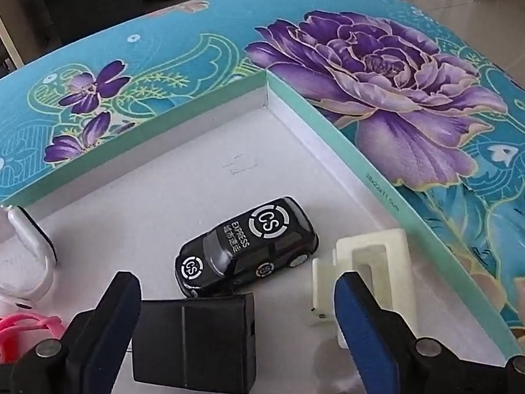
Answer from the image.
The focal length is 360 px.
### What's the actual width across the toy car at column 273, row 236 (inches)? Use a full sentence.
To fit around the toy car at column 273, row 236, the fingers should spread 1.3 inches.

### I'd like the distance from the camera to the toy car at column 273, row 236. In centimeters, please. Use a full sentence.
Relative to the camera, the toy car at column 273, row 236 sits at a depth of 16.1 centimeters.

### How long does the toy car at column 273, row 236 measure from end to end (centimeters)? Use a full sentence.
The length of the toy car at column 273, row 236 is about 7.1 centimeters.

